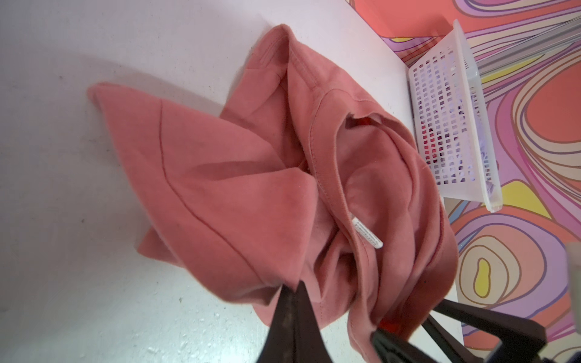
depth at the table at (63,157) - 104 mm.
measured depth of the point at (510,116) - 525 mm.
closest to lens, the point at (153,138) or the point at (385,200) - The point at (153,138).
distance from camera to the point at (215,106) - 161 mm.
camera depth of the point at (144,51) - 134 mm.
3D distance between the point at (153,138) and the table at (63,157) - 41 mm.
